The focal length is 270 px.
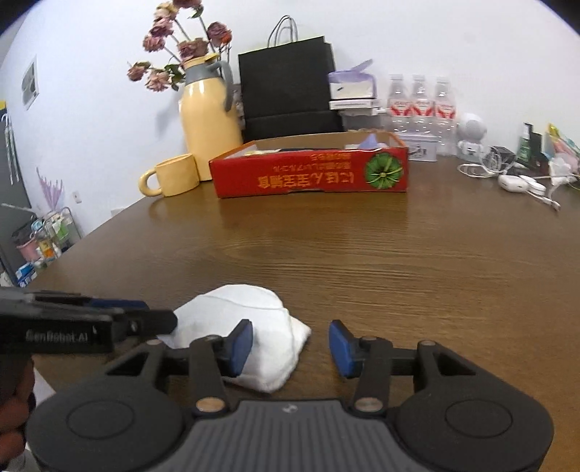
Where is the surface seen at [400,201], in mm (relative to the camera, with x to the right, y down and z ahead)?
(152, -83, 352)

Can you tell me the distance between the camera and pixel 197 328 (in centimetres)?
16.0

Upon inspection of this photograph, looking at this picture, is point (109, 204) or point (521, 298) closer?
point (521, 298)

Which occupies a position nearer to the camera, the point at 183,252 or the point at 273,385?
the point at 273,385

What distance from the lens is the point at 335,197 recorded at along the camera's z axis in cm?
38.9

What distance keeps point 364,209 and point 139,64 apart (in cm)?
79.7

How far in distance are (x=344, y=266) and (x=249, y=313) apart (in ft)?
0.364

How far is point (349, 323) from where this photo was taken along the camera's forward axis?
7.25 inches

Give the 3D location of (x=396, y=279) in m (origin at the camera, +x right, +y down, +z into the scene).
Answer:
(0.089, 0.015, 0.216)

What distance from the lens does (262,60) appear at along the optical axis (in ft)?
1.822

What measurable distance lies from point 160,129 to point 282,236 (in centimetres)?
88.2

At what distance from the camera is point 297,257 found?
0.873ft

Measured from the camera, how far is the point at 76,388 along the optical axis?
4.8cm

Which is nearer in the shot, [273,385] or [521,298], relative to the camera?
[273,385]

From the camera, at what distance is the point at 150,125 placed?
86.1 cm

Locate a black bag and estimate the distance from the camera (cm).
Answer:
(286, 87), 57.8 cm

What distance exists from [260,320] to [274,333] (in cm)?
1.3

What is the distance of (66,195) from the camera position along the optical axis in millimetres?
1289
